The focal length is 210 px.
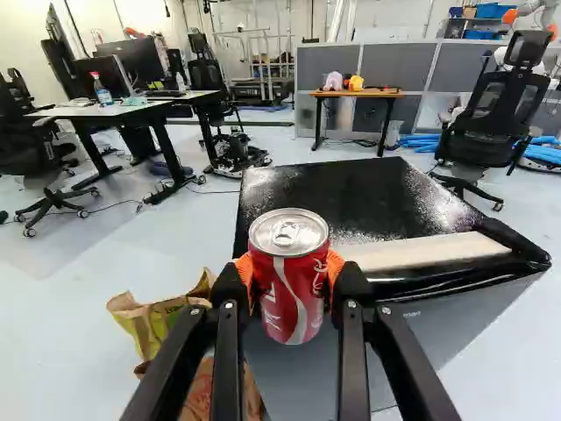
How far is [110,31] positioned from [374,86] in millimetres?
7314

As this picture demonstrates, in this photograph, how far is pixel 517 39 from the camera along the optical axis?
1086 millimetres

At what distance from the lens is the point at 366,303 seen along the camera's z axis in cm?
13.9

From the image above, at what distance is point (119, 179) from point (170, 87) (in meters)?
1.26

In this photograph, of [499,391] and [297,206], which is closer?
[297,206]

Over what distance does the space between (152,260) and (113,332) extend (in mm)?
476

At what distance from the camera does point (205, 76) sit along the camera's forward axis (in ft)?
7.42

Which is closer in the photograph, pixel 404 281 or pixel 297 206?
pixel 404 281

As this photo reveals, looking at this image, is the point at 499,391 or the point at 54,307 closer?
the point at 499,391

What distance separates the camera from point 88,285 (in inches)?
49.52

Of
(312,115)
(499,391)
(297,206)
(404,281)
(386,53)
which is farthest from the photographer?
(312,115)

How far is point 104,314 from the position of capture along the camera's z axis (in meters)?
1.10

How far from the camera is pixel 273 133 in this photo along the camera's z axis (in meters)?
3.66

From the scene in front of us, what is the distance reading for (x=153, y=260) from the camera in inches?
55.25

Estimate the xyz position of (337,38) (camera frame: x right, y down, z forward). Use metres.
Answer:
(0.713, -2.631, 2.997)

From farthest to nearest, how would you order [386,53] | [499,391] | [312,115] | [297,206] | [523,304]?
[312,115], [386,53], [523,304], [499,391], [297,206]

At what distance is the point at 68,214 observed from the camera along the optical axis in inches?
74.72

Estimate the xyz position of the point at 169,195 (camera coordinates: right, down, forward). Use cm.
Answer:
(-118.1, -24.2, 207.4)

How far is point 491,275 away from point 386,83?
3107 mm

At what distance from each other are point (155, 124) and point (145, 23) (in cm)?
753.7

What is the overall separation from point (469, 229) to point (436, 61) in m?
3.14

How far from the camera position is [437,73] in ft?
8.15

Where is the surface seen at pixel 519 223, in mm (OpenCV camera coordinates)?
(1812, 28, 1600)
